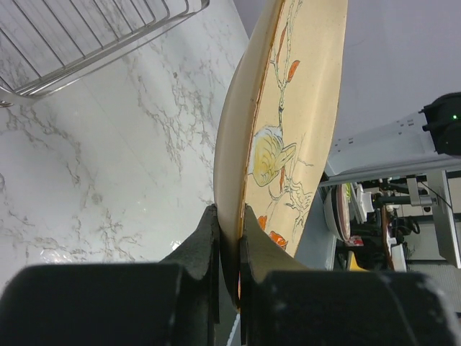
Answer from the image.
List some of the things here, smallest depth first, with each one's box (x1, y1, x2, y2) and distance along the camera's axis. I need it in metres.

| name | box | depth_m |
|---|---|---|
| metal wire dish rack | [0, 0, 210, 107] | 0.294 |
| white bowl | [324, 186, 350, 241] | 0.981 |

